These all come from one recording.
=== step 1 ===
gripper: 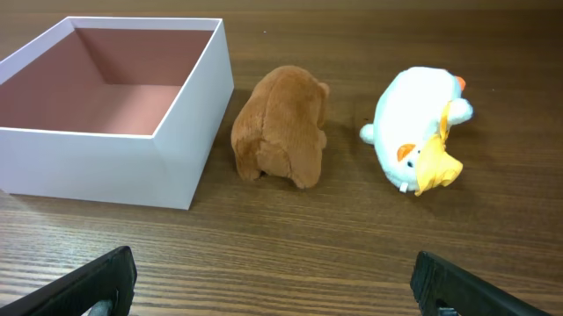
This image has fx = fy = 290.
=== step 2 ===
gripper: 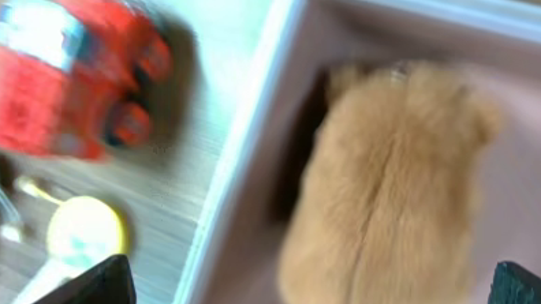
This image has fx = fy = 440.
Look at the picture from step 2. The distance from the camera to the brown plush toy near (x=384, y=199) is 13.9 cm.
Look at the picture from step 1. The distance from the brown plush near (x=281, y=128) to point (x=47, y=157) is 18.1 cm.
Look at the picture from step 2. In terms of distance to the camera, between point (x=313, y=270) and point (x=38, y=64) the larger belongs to point (x=38, y=64).
